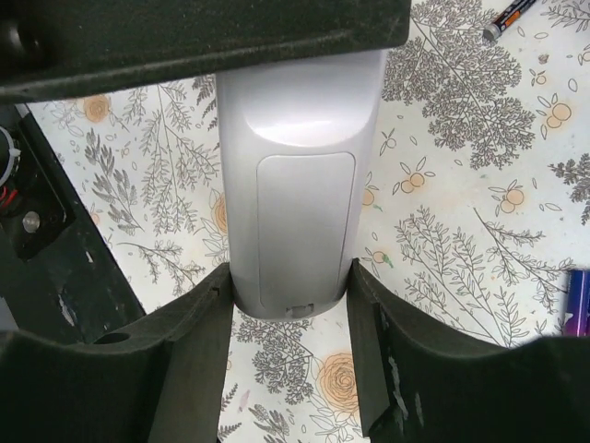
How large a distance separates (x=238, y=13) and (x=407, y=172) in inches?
7.91

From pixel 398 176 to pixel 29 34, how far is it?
0.723ft

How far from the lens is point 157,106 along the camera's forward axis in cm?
31.0

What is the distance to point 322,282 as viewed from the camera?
124 mm

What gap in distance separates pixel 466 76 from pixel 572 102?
0.065 meters

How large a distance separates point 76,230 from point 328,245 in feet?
0.978

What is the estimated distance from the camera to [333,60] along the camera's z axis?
8.4cm

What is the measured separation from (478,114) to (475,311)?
0.421ft

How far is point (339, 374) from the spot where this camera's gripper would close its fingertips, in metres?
0.134

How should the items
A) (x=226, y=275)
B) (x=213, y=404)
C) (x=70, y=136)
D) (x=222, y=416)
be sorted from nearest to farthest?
(x=213, y=404)
(x=226, y=275)
(x=222, y=416)
(x=70, y=136)

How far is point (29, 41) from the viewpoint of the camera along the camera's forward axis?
0.062 metres

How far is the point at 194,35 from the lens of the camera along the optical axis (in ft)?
0.221

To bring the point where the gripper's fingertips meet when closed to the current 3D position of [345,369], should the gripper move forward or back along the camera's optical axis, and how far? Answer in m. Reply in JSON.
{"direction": "forward", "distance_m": 0.099}

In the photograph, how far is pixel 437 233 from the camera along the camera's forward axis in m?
0.239

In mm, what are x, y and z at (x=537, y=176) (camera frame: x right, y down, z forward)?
(152, -31, 225)

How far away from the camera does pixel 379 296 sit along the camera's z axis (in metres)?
0.105

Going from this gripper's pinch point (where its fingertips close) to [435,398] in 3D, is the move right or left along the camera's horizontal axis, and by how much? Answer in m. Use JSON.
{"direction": "right", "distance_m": 0.023}

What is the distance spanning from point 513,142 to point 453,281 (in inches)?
3.84

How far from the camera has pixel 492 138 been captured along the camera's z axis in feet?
0.768

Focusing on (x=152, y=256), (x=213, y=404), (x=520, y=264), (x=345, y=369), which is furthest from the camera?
(x=152, y=256)

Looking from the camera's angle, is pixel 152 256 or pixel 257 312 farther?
pixel 152 256

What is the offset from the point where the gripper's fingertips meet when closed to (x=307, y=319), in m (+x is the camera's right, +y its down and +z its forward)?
(0.010, 0.048, 0.109)

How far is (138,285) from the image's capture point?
0.985ft

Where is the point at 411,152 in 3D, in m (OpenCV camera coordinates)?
(0.080, -0.050, 0.248)

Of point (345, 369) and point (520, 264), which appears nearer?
point (520, 264)

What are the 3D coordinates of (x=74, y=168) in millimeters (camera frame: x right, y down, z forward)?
(-203, -52, 330)

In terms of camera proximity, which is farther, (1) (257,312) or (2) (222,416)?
(2) (222,416)
